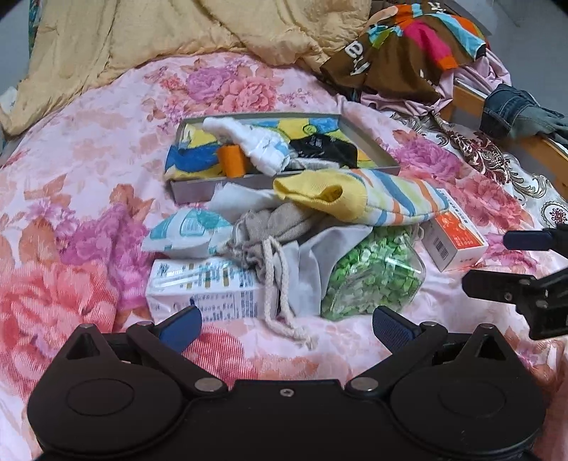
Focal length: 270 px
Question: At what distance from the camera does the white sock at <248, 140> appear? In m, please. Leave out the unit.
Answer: 0.296

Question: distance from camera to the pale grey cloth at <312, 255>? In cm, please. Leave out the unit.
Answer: 21.3

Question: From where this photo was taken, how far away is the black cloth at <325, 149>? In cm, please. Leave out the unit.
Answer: 35.0

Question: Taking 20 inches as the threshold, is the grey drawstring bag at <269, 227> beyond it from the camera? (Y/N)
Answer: N

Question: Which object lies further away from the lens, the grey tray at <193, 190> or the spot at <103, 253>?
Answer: grey tray at <193, 190>

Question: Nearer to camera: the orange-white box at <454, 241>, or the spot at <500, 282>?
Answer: spot at <500, 282>

